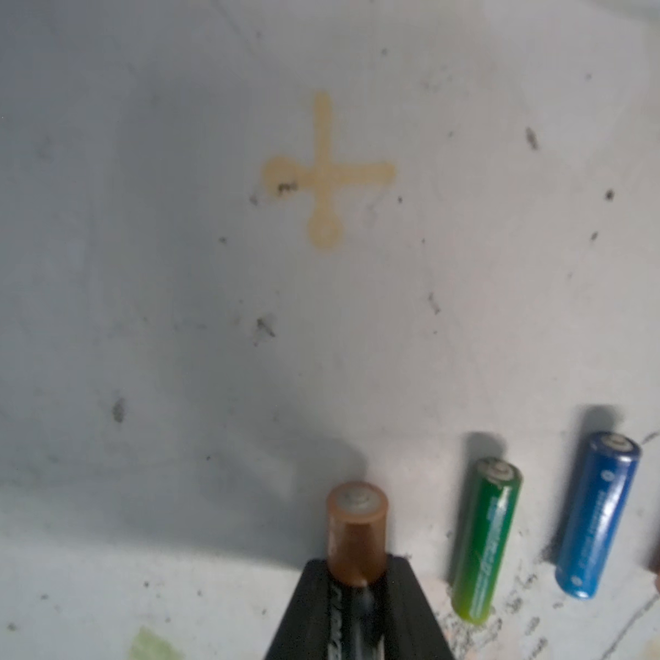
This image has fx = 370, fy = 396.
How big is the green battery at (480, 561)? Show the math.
Actual span ≈ 4.4 cm
Opposite edges: (468, 621), (501, 459)
Span in pixels = √((501 − 468)² + (621 − 459)²) = 165 px
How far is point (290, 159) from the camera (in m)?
0.07
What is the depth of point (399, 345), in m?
0.08
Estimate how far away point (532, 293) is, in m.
0.08
